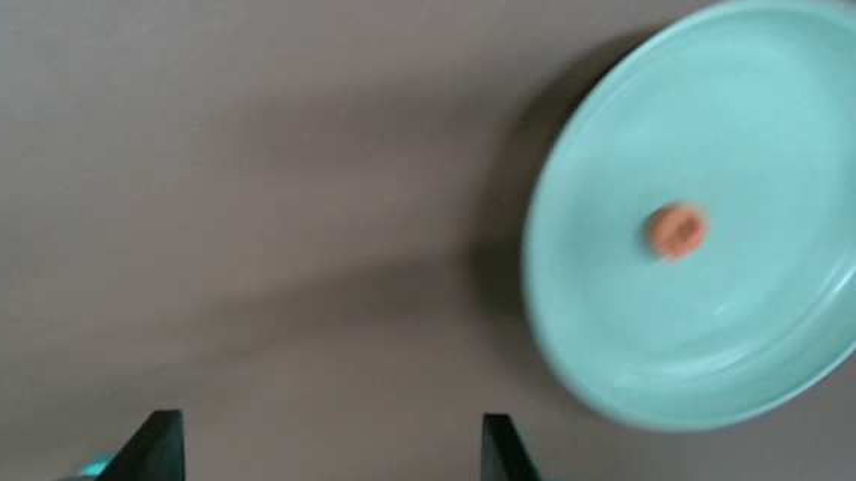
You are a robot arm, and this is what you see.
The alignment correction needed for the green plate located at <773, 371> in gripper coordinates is 21.4 cm to the right and 3.2 cm down.
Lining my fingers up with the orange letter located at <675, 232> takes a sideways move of 15.1 cm to the right.
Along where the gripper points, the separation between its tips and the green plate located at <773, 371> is 12.6 cm.
